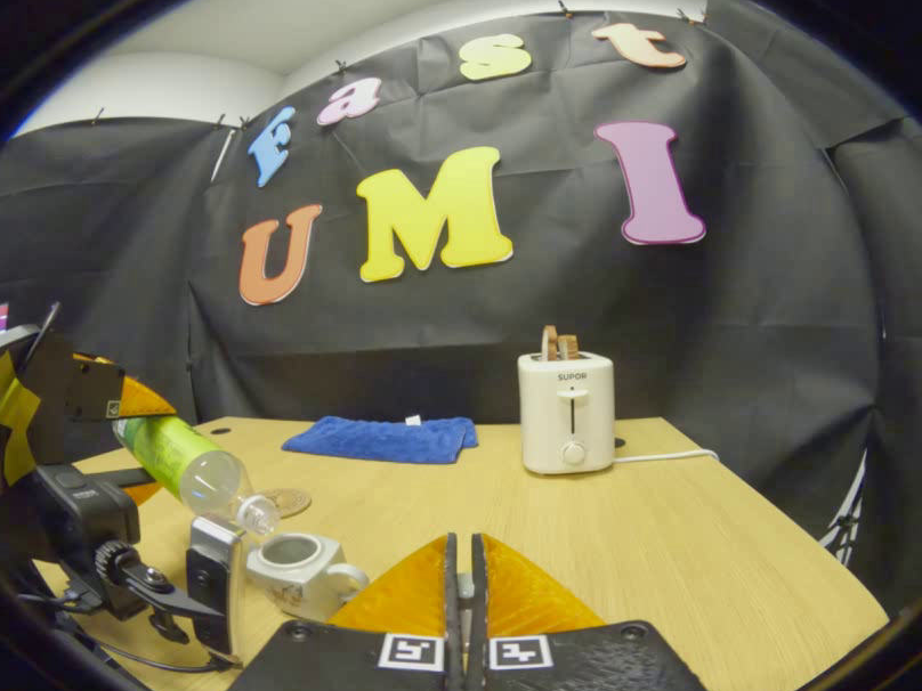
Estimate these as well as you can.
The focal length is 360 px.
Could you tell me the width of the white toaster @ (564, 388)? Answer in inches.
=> 4.6 in
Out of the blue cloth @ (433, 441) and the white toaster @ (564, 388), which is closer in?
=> The white toaster
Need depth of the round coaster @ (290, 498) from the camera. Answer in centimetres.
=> 38.4 cm
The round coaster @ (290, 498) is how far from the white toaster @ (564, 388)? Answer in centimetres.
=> 36.8 cm
